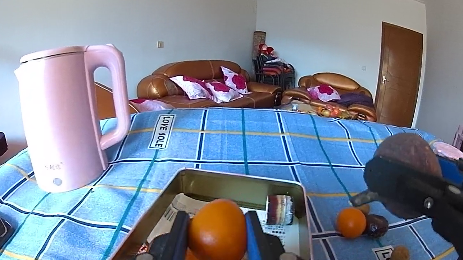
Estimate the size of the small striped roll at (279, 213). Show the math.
Physical size ≈ 3.3 cm
Edge pixels: (279, 225), (280, 194)
Size in pixels = √((280 − 279)² + (225 − 194)²) = 31 px
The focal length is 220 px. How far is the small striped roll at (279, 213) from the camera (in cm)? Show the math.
Depth = focal length × physical size ÷ size in pixels = 220 × 3.3 ÷ 31 = 23.4 cm
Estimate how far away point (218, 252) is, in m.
0.099
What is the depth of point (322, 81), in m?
3.289
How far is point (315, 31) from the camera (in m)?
3.313
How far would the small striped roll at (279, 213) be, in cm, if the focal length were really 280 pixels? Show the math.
Depth = focal length × physical size ÷ size in pixels = 280 × 3.3 ÷ 31 = 29.8 cm
